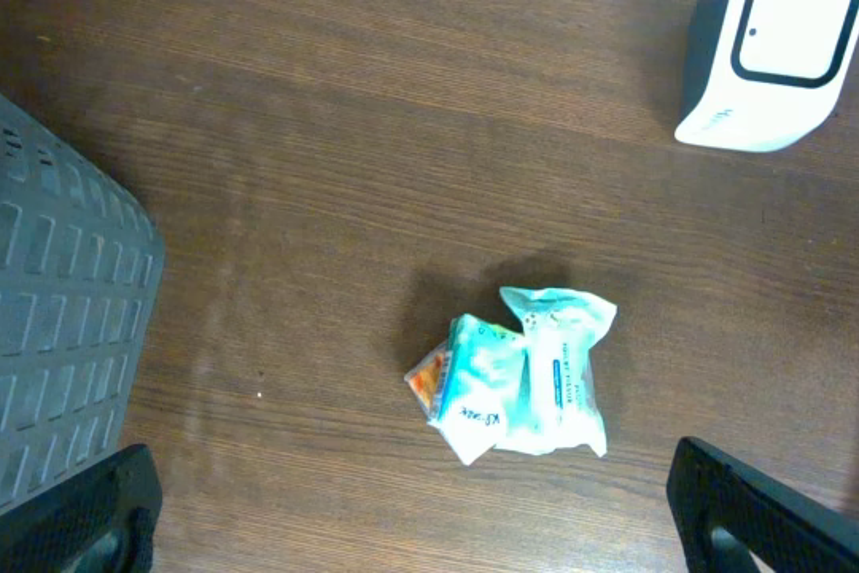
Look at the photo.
Suppose the picture is rotated 180 degrees. Which side of the gripper would the packet at column 567, row 317 then be on, right or left?

left

Should someone behind the camera, looking the same way, grab the packet at column 567, row 317 with their right or left hand to avoid reaching across their body?

right

To drag the grey crate at column 37, row 249 away from the centre of the photo, which way should it be pulled, right or left?

left

